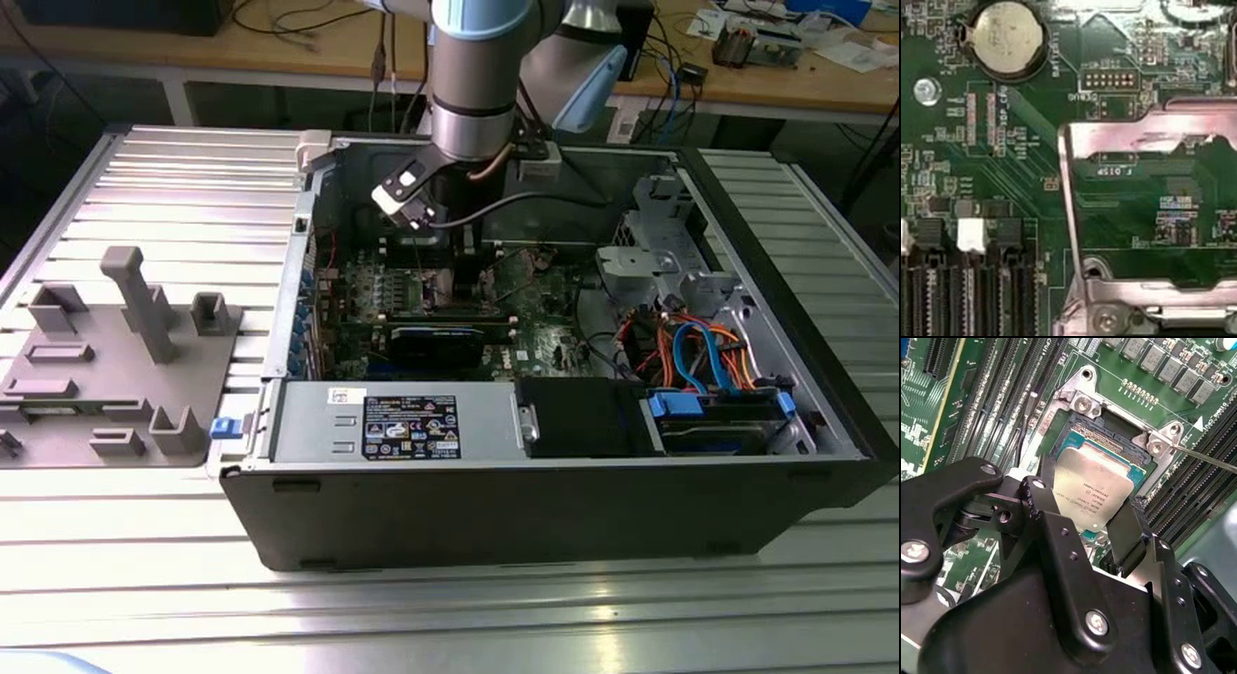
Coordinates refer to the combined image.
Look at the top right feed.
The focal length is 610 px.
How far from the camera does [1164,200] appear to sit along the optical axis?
0.561ft

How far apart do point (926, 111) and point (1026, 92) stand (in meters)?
0.029

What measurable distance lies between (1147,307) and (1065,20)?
3.32 inches

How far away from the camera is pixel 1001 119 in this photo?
0.586 feet

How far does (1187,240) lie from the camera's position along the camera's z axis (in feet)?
0.556

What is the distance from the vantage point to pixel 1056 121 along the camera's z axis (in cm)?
17.7

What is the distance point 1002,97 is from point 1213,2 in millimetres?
66

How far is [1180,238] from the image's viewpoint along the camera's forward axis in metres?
0.170

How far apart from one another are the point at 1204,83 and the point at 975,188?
0.072 metres

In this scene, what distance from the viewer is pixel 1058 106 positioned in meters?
0.177

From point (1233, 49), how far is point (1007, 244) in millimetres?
79

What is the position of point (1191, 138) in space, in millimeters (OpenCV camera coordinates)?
(35, -8, 171)

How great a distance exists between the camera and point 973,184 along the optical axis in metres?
0.179

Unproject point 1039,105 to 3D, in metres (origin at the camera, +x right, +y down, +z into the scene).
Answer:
(-0.008, -0.018, 0.178)

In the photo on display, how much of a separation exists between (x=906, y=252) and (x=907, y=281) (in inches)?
0.52

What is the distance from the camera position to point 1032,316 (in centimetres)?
17.2

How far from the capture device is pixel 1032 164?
17.7cm

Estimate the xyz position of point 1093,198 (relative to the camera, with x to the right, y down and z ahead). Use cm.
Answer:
(0.7, 0.9, 17.4)
